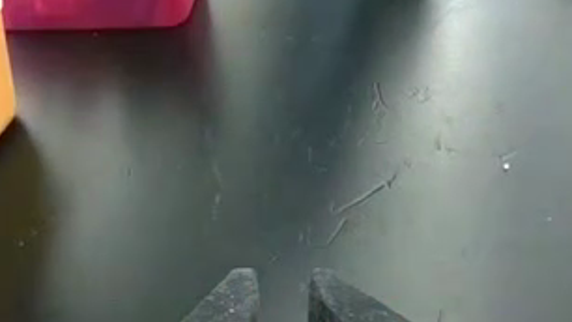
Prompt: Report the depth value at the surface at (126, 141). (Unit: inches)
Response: 14.8

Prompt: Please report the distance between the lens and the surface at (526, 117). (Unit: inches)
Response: 15.0

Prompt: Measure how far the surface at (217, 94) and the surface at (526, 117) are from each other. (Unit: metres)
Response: 0.195

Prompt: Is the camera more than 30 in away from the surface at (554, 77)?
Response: No

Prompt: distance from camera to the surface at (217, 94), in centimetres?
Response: 41.3

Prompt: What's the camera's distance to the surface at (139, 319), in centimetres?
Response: 27.4

